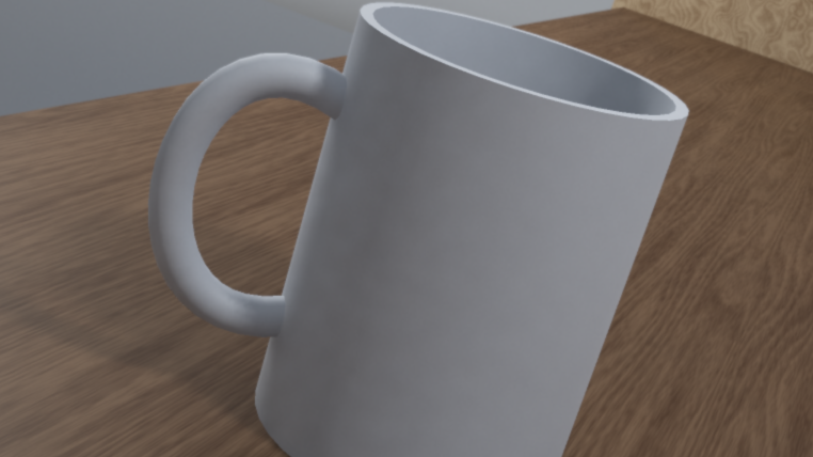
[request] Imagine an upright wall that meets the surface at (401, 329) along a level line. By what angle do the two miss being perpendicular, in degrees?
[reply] approximately 90°
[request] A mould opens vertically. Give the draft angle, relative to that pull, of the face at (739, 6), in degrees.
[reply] approximately 0°
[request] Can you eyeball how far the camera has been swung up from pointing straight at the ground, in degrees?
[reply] approximately 71°
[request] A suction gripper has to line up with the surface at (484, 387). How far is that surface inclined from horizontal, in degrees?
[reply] approximately 90°
